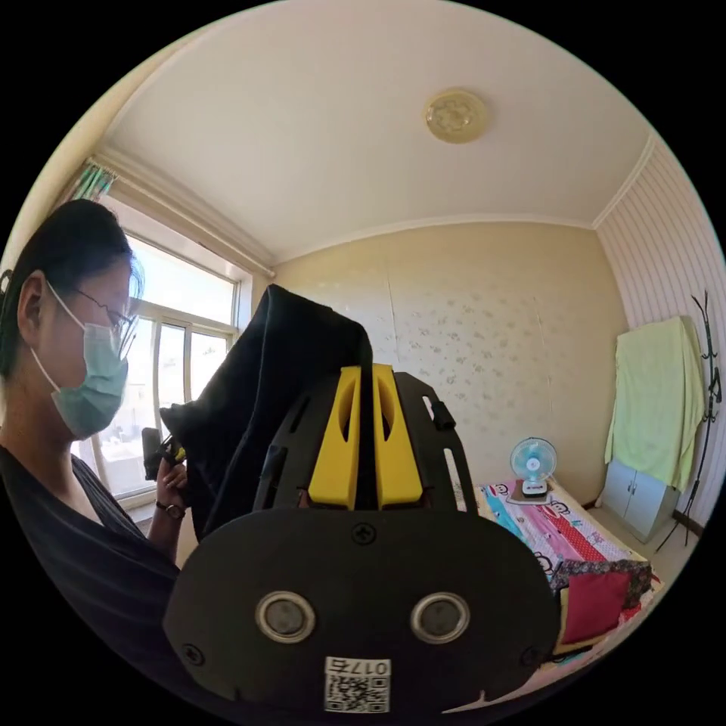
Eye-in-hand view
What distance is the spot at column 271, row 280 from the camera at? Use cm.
208
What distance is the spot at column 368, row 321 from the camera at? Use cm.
183
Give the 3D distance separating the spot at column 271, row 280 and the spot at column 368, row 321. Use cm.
124
